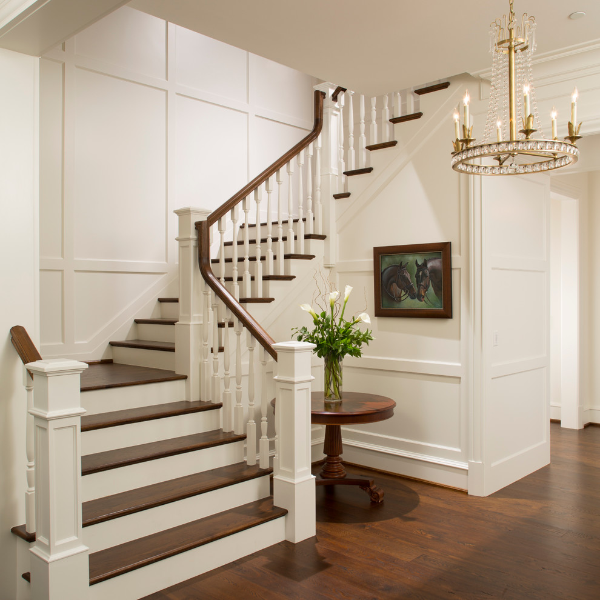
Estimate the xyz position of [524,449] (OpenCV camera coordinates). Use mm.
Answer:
(1745, 1161, 4391)

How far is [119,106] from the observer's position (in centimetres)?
480

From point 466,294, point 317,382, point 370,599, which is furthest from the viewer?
point 317,382

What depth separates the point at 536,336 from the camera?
4.54 m

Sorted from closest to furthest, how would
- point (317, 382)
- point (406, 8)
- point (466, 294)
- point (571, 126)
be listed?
1. point (571, 126)
2. point (406, 8)
3. point (466, 294)
4. point (317, 382)

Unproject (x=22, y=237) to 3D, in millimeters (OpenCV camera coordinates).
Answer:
(-1384, -312, 2812)

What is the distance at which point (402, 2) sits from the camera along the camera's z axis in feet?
9.96

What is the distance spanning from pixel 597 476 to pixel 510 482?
2.50 ft

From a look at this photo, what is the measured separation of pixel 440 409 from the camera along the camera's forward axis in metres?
4.21

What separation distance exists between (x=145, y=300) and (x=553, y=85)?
3.58 metres

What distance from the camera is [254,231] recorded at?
5.21m

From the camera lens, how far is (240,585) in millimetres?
2727

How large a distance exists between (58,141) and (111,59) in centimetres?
90

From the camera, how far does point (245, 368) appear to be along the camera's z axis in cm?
409

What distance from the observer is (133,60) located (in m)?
4.89

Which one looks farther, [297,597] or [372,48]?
[372,48]

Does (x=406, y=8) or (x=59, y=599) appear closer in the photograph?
(x=59, y=599)

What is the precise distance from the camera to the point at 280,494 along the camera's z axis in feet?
10.6

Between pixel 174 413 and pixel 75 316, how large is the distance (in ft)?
5.16

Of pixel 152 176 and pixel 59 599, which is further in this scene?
pixel 152 176

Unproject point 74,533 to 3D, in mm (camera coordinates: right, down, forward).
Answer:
(-952, 986, 2383)

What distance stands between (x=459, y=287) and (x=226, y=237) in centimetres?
243

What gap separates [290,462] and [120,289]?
2.39m
